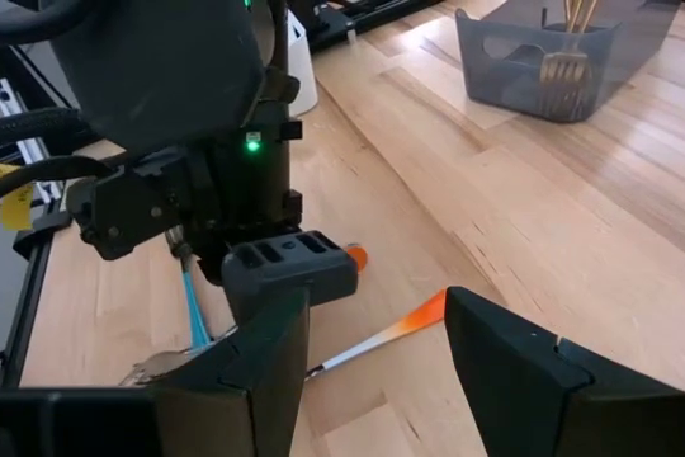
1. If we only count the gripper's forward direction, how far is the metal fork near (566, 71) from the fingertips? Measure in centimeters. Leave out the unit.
25.3
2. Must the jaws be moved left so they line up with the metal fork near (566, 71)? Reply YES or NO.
NO
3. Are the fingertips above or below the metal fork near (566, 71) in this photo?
below
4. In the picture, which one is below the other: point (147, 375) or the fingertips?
point (147, 375)
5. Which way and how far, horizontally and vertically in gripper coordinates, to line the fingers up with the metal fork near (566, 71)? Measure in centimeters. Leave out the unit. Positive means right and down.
[16.6, -6.0]
